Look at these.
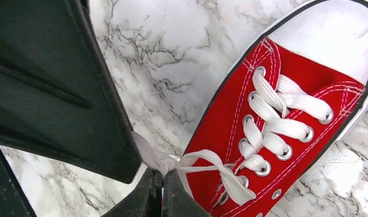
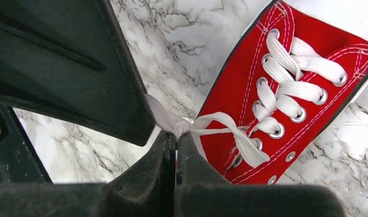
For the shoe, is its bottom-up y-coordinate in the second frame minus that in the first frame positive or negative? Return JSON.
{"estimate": "positive"}
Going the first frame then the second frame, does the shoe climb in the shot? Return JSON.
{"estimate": "yes"}
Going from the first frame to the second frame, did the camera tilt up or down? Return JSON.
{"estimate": "down"}
